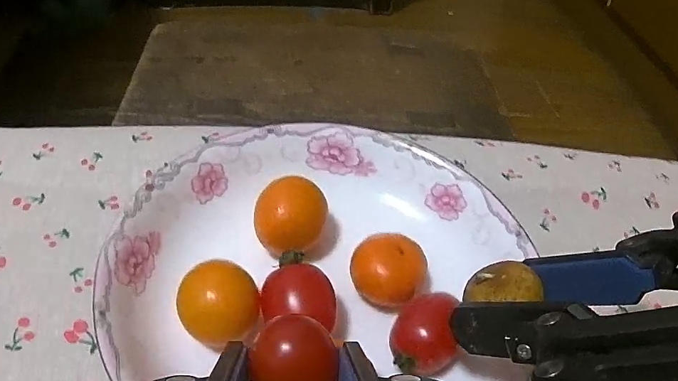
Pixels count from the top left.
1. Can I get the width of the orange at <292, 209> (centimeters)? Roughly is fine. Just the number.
3
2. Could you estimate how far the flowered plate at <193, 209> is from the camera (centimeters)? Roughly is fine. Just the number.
24
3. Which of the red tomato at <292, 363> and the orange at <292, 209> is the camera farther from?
orange
